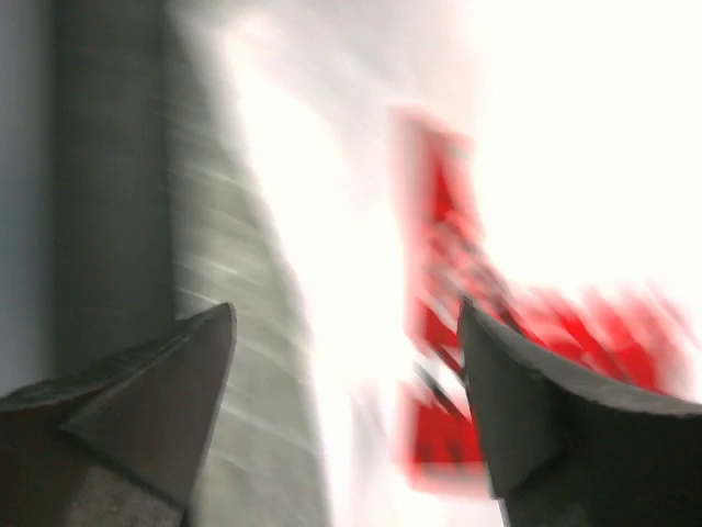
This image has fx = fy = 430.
Tell me the distance from the viewpoint to pixel (380, 71). Answer in millimeters. No need to be exact. Say it as you would aloud.
=> two hundred ninety-four millimetres
How far off is pixel (342, 273) from whoever took this picture in millimeters? No need to be exact. Say it as you would aloud.
=> three hundred six millimetres
How far back from the lens is pixel (48, 289) in millimeters? No need to be exact. Say it as you would aloud.
=> three hundred six millimetres
Pixel (284, 21) is how far from the camera in millimeters? No need to be exact. Say it as you would aloud.
=> two hundred ninety-five millimetres
What is the distance between pixel (380, 71) and pixel (48, 289), measured point to point in millimeters? No need to be exact. Say it as you would aloud.
=> two hundred eighty-one millimetres
Work out how far pixel (290, 299) is from the camera's viewpoint. Answer in millimeters. No need to be exact. Say it as you would aloud.
=> three hundred eight millimetres
Any idea how far pixel (284, 21) is from pixel (290, 299) in millimeters? No need to be exact. Say it as you would aloud.
=> one hundred ninety-three millimetres
distance camera pixel (138, 21)
Answer in millimeters. No need to be exact. Say it as you would aloud.
=> two hundred ninety-two millimetres
